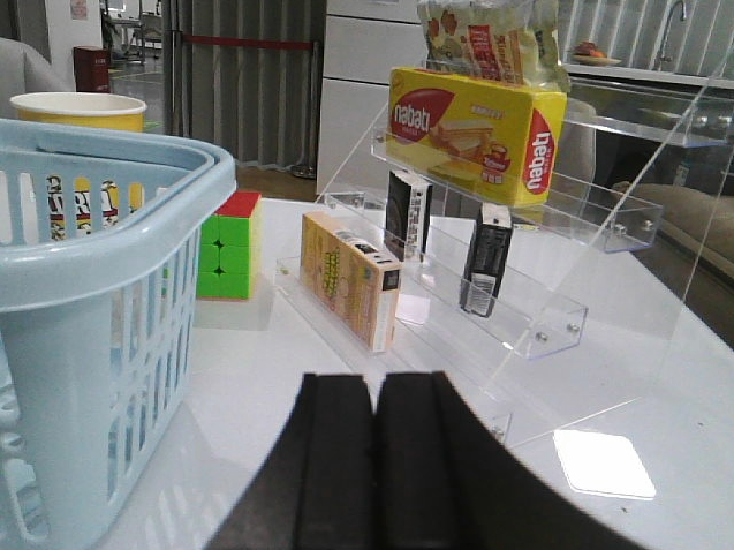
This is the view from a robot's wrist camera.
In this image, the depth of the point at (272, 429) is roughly 41 centimeters.
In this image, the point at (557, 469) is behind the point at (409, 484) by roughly 31 centimeters.
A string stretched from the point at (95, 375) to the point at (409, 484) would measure 21 centimeters.
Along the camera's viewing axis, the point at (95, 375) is 25 centimeters out.
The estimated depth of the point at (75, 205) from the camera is 39 centimeters.
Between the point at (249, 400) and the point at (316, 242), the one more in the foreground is the point at (249, 400).
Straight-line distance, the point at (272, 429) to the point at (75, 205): 21 centimeters.
